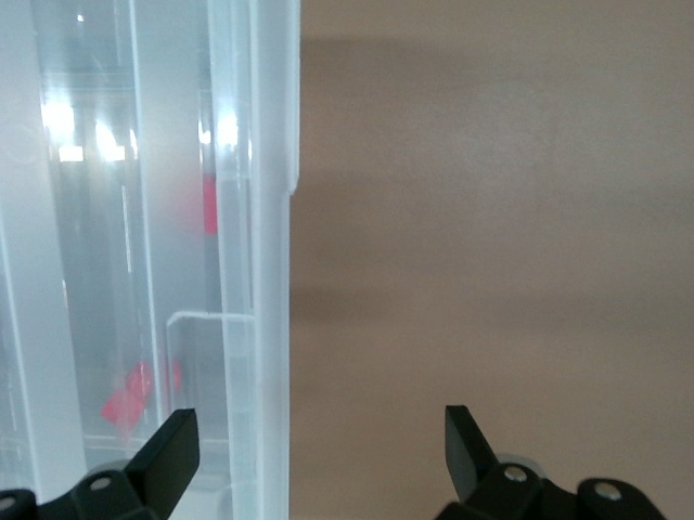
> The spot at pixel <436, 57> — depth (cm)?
Approx. 31.1 centimeters
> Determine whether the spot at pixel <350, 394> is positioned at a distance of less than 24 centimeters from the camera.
No
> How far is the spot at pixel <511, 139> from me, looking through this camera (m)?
Approx. 0.321 meters
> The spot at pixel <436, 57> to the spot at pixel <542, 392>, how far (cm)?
Approx. 29.1 centimeters
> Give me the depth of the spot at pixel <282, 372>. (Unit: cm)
Approx. 20.4 centimeters
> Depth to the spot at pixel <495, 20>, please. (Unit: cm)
Approx. 30.3 centimeters
